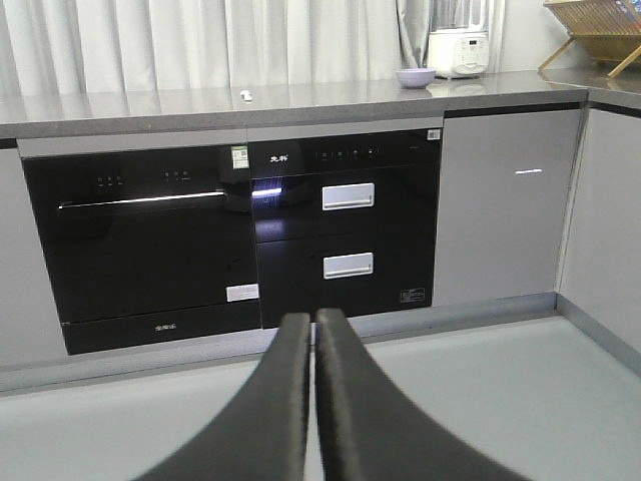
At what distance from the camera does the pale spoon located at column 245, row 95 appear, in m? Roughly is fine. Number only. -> 1.61
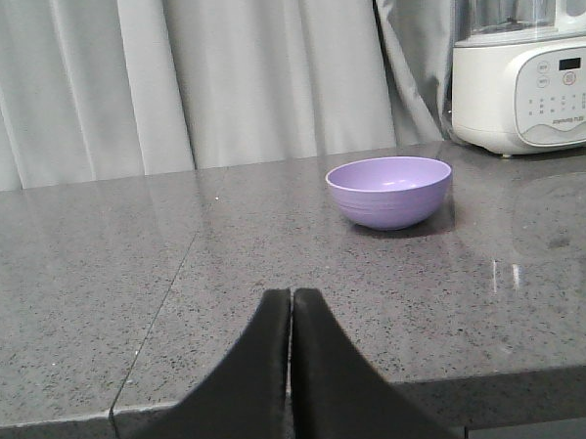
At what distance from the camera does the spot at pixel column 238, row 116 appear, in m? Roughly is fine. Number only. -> 0.86
